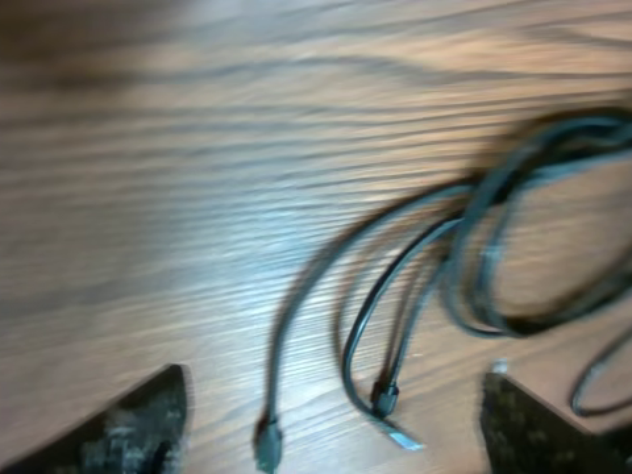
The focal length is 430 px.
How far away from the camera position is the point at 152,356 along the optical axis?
0.177m

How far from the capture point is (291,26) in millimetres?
114

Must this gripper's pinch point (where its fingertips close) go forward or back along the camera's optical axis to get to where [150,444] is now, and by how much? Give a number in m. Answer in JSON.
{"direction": "back", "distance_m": 0.017}

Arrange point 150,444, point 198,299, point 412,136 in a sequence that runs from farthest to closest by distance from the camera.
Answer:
point 198,299 → point 412,136 → point 150,444

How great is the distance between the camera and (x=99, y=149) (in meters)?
0.122

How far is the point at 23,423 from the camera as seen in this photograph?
183 mm

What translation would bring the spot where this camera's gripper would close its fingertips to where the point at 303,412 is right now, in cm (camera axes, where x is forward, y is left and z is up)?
(13.8, 1.1, -6.2)

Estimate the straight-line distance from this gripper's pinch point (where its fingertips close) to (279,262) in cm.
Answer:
7.4

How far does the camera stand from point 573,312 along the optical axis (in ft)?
0.798

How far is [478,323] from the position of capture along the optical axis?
0.223 metres

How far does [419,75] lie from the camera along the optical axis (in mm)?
131

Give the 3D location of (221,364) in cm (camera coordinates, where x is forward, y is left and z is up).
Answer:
(19.1, 4.1, -5.6)

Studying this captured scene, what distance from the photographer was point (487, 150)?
0.508 ft

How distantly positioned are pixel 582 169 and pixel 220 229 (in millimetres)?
148

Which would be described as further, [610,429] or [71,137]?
[610,429]

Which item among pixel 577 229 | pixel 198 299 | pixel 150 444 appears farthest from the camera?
pixel 577 229

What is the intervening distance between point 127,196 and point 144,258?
2.5 centimetres

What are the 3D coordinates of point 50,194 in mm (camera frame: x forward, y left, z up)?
(126, 76, 12)

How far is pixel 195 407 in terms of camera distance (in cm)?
20.6

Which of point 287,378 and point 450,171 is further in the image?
point 287,378

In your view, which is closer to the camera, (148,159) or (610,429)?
(148,159)

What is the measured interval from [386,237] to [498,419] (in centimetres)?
9.5

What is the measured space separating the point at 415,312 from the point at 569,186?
88 millimetres

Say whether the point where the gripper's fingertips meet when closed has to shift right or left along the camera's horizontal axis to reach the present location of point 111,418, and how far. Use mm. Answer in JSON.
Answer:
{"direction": "left", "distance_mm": 37}

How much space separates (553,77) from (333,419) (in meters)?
0.203

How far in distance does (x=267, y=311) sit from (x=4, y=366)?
9.7 cm

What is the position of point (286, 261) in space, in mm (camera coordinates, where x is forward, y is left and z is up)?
(164, 11, -9)
